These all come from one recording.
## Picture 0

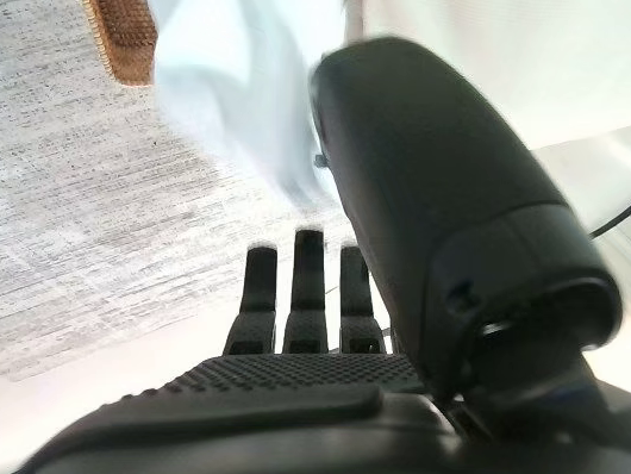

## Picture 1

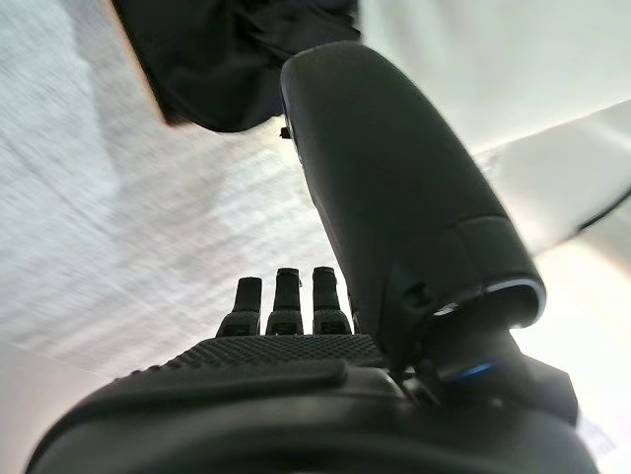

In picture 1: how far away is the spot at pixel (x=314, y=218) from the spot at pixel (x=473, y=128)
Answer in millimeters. 795 mm or so.
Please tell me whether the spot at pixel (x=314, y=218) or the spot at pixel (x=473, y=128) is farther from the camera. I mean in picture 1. Looks like the spot at pixel (x=314, y=218).
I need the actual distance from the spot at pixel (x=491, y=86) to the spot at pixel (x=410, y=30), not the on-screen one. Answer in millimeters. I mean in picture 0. ~157 mm
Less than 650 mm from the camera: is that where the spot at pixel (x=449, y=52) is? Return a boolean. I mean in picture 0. true
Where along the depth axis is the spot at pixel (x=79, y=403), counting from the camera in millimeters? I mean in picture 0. 1573 mm.
